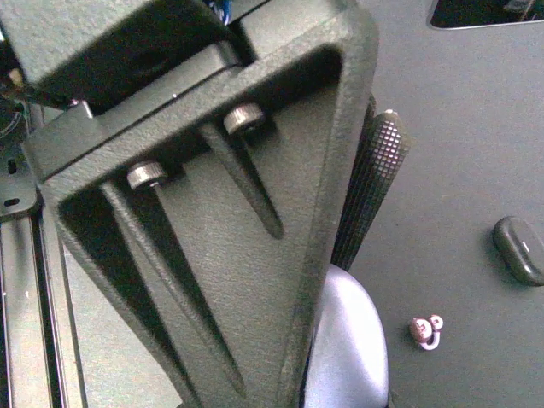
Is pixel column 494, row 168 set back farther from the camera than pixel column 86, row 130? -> yes
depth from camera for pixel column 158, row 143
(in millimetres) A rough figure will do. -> 64
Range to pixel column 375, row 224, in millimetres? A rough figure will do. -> 337
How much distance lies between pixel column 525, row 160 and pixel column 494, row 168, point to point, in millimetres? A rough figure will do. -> 47
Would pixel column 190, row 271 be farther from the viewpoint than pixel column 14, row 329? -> no
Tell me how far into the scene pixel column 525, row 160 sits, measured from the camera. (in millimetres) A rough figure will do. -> 402
